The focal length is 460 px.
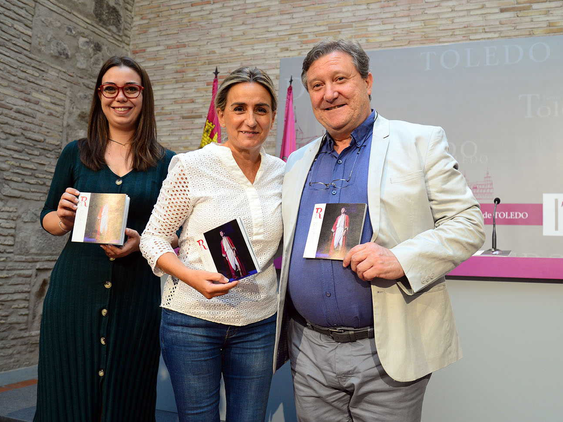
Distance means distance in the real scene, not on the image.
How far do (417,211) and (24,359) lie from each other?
499 centimetres

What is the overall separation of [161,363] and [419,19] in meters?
4.96

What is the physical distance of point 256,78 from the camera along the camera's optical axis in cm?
159

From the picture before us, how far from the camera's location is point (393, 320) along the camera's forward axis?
1402 mm

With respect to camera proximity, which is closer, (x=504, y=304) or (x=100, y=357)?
(x=100, y=357)

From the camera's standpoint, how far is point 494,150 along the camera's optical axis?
500 cm

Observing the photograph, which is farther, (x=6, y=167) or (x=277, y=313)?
(x=6, y=167)

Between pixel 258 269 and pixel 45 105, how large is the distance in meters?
4.81

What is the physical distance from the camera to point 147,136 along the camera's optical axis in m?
2.01

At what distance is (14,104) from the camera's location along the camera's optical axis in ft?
16.0

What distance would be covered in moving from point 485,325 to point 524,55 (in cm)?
395

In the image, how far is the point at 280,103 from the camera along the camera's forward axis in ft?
19.4

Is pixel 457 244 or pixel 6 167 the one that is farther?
pixel 6 167

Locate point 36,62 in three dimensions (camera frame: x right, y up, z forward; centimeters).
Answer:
(-273, 165, 516)

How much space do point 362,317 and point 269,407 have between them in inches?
53.7

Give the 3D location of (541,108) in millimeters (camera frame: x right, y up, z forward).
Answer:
(2756, 1084, 4880)

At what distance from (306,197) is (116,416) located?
3.64 ft

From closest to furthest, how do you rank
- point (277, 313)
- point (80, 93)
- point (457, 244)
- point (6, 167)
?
1. point (457, 244)
2. point (277, 313)
3. point (6, 167)
4. point (80, 93)

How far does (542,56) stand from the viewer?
194 inches

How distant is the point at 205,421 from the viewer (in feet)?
4.98

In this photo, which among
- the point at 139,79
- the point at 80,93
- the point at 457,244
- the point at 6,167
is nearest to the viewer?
the point at 457,244

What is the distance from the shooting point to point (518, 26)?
5.29 metres

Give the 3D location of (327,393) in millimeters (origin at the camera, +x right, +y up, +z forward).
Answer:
(151, -596, 1504)
